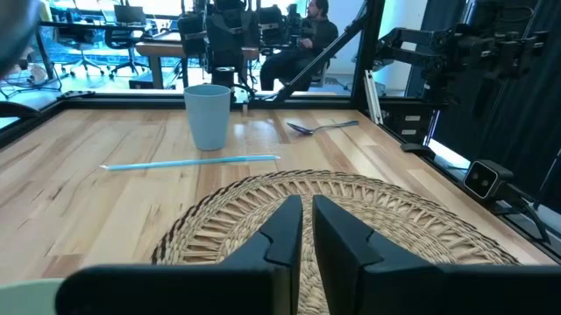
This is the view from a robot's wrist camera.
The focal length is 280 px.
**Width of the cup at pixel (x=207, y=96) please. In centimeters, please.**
For the cup at pixel (x=207, y=96), the width is 6.8 cm.

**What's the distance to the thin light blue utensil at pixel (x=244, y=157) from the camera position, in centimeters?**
The depth of the thin light blue utensil at pixel (x=244, y=157) is 48.8 cm.

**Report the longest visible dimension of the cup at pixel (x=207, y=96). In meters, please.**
Lengthwise, the cup at pixel (x=207, y=96) comes in at around 0.120 m.

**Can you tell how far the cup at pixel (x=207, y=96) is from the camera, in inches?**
Along the camera's viewing axis, the cup at pixel (x=207, y=96) is 17.9 in out.

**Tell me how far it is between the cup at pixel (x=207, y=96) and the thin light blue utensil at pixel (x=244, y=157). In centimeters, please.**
The straight-line distance between the cup at pixel (x=207, y=96) and the thin light blue utensil at pixel (x=244, y=157) is 11.7 cm.

